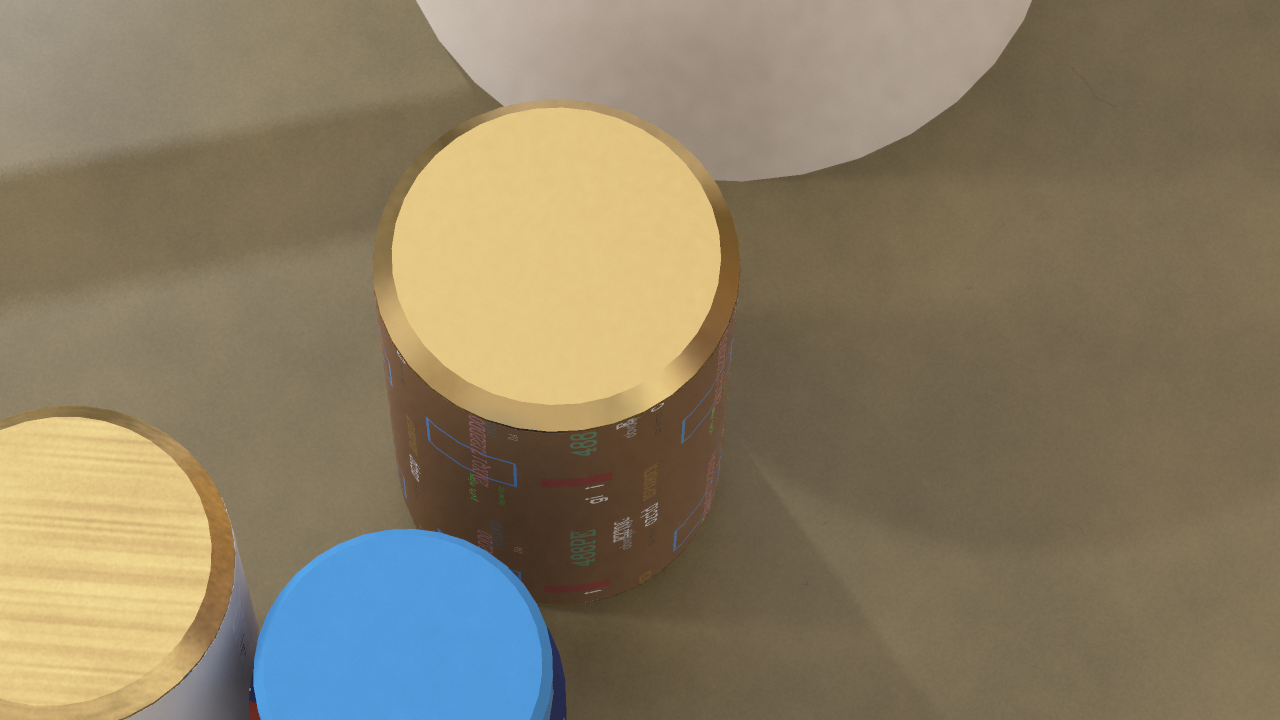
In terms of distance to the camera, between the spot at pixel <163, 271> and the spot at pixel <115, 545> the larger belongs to the spot at pixel <163, 271>.
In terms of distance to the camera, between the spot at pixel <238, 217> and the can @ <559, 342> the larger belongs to the spot at pixel <238, 217>.
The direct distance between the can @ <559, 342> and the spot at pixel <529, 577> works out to 3.6 in.
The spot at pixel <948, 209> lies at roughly 31.6 in from the camera.
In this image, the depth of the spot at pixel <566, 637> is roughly 29.9 in.
